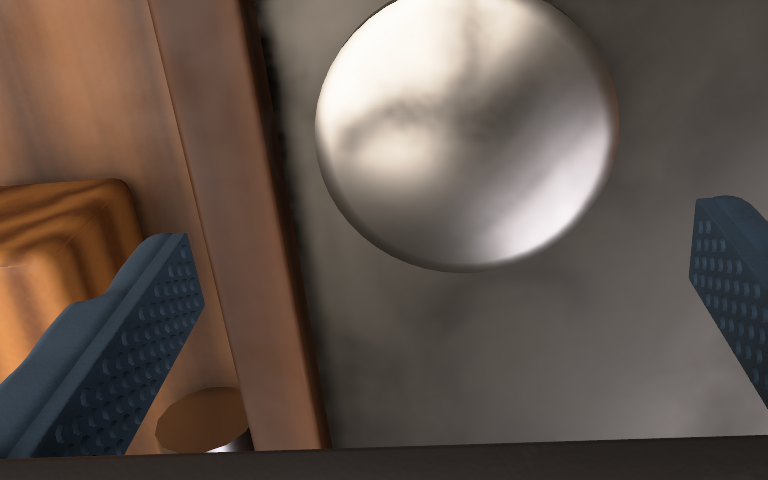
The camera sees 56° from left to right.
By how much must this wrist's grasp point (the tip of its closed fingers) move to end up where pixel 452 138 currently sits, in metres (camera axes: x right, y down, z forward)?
(0.008, -0.032, 0.040)

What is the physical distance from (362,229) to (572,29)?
0.08 meters

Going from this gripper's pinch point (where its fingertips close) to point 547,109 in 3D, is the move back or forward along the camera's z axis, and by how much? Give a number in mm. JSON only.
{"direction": "forward", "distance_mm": 35}

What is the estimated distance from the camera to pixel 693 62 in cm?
20.0

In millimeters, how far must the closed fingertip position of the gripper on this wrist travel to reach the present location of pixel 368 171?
54

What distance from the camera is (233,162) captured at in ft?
0.67

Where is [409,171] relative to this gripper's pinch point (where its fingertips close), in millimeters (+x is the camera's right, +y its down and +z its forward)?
(-4, -23, 46)

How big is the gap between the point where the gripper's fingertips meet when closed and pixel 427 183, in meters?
0.05

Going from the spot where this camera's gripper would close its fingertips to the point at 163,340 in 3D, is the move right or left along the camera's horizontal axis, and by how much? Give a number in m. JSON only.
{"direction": "left", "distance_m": 0.056}

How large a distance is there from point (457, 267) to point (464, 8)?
0.08 meters

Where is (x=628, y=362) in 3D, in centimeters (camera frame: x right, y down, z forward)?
(8.3, 4.2, 24.6)

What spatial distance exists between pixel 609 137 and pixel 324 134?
0.08 metres

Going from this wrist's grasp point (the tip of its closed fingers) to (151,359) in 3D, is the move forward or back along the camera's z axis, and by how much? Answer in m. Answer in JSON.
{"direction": "back", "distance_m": 0.021}

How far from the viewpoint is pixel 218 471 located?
0.250 ft

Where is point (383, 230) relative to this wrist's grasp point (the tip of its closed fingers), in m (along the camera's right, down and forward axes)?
(-0.012, -0.006, 0.055)

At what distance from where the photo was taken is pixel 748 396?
24.9 cm

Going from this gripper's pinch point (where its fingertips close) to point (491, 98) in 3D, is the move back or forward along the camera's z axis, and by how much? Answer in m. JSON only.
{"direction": "forward", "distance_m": 0.034}

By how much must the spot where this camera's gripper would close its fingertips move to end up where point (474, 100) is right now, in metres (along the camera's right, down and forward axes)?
(0.013, -0.041, 0.035)

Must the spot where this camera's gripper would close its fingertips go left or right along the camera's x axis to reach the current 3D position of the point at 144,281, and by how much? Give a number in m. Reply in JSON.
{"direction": "left", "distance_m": 0.059}

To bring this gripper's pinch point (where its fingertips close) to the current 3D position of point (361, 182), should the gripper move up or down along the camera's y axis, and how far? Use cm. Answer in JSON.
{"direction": "up", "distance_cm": 2.0}
